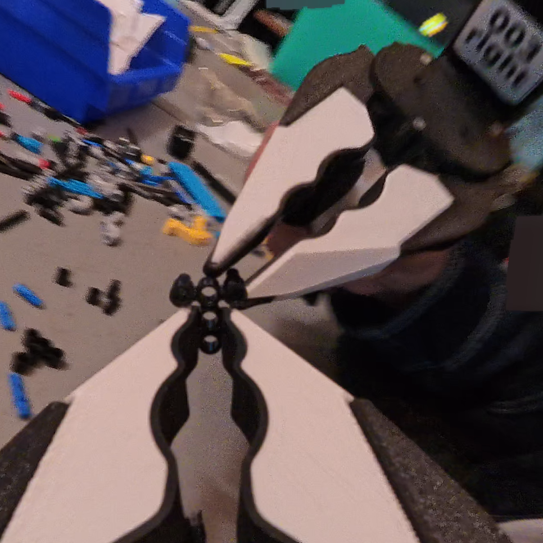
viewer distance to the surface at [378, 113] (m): 0.207
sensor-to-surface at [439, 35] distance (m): 5.247
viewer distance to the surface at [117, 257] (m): 0.319
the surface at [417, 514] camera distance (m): 0.069
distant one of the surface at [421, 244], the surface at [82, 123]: surface at [82, 123]
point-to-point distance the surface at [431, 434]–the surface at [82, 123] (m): 0.418
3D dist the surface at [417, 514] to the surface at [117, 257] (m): 0.287
